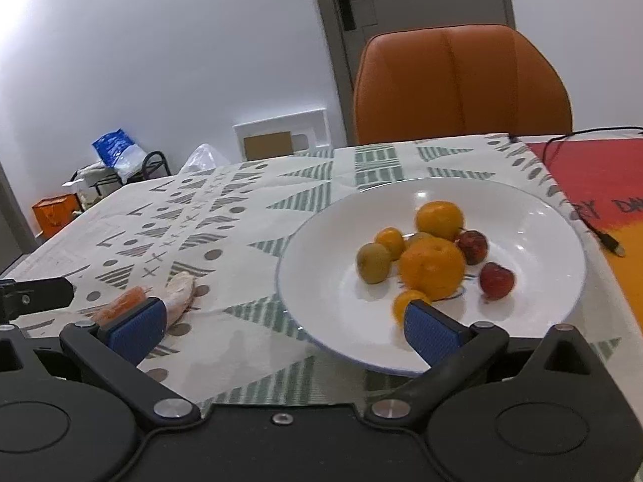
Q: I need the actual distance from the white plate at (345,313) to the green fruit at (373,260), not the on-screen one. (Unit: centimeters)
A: roughly 4.3 cm
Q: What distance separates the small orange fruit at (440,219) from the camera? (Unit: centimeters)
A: That's 26.0 cm.
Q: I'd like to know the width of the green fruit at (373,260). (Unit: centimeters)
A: Something like 2.4 cm.
